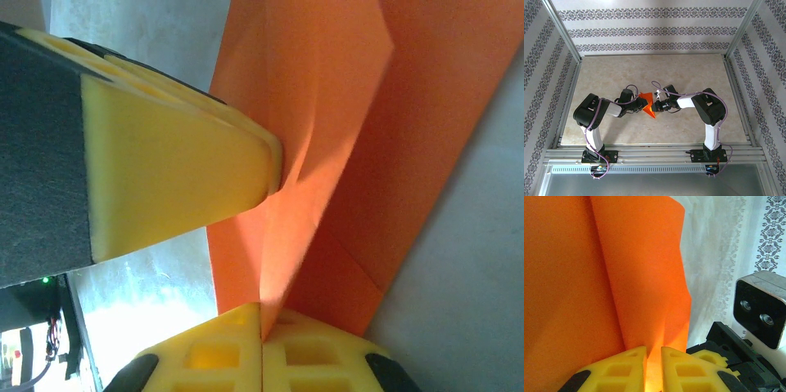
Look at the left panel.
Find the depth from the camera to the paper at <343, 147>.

7.3 centimetres.

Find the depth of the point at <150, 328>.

17.8 centimetres.

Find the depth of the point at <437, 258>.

6.4 centimetres.

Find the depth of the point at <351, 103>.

7.2 centimetres.

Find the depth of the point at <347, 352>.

6.4 centimetres.

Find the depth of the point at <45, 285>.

36.7 centimetres.

